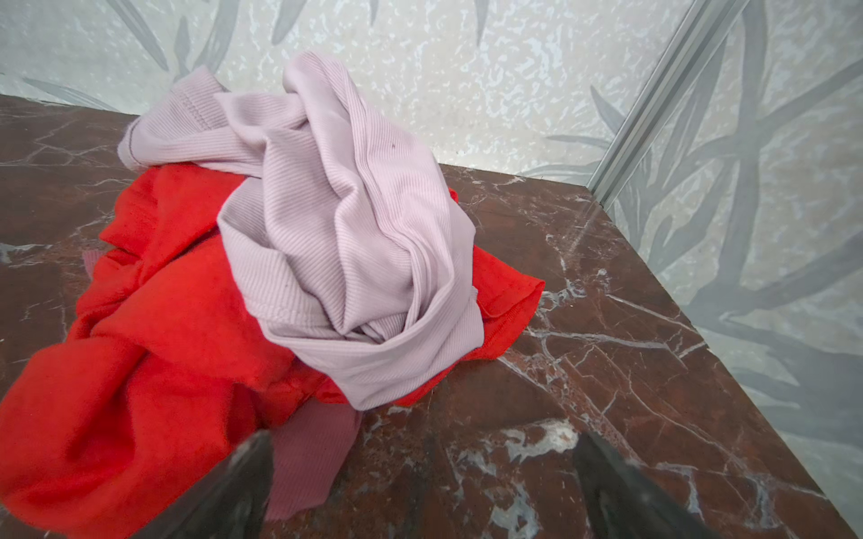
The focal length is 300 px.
**Question:** If the goal is alignment with the red cloth located at (136, 403), is the correct sideways move for the gripper right or left?
**Answer:** left

**Question:** Horizontally in the image, is the pale lilac-grey cloth located at (346, 229) on the left or the right of the red cloth located at (136, 403)?
**Answer:** right

**Question:** To bring the pale lilac-grey cloth located at (346, 229) over to the red cloth located at (136, 403), does the robot need to move it down or up in the image?
**Answer:** down

